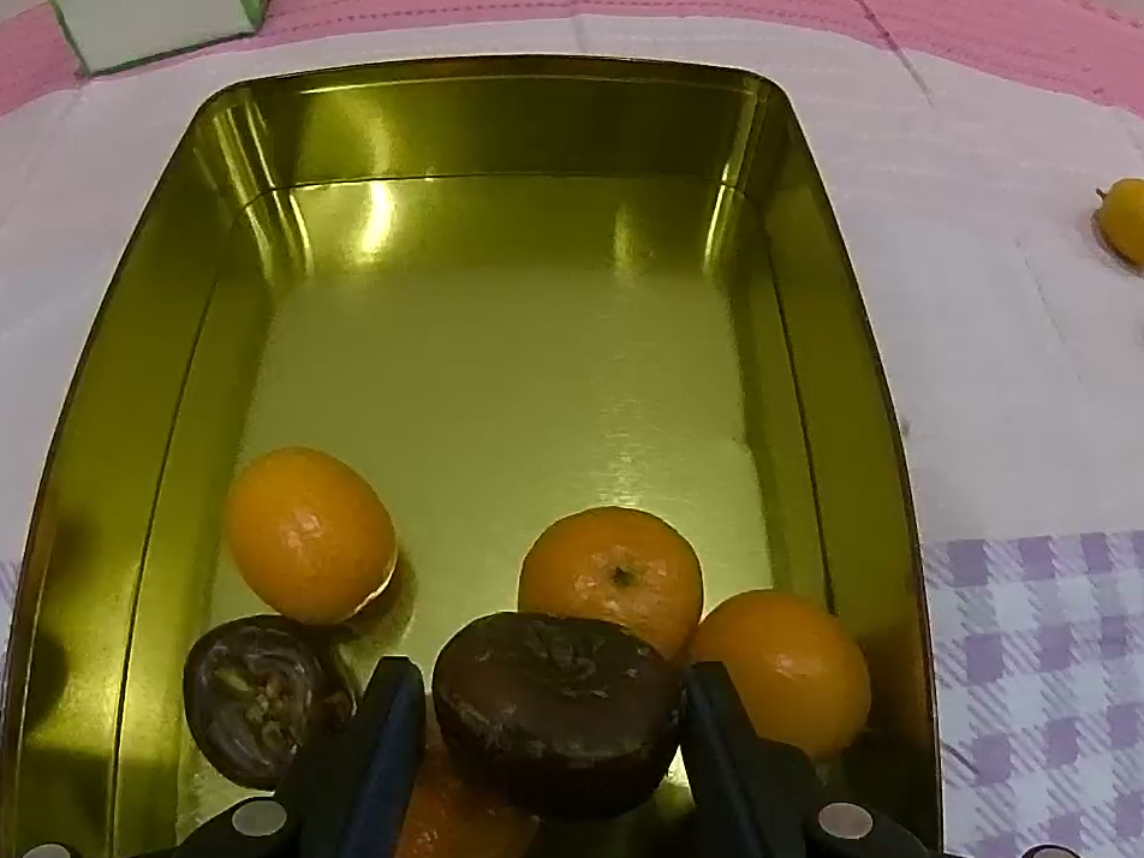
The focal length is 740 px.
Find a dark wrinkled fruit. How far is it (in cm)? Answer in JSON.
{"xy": [260, 678], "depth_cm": 14.1}
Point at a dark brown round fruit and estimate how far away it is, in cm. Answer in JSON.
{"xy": [554, 710], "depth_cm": 9.7}
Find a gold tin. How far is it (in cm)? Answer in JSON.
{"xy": [534, 292], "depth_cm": 20.9}
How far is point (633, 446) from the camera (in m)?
0.189
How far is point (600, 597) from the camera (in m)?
0.142
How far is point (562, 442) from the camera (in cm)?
18.9
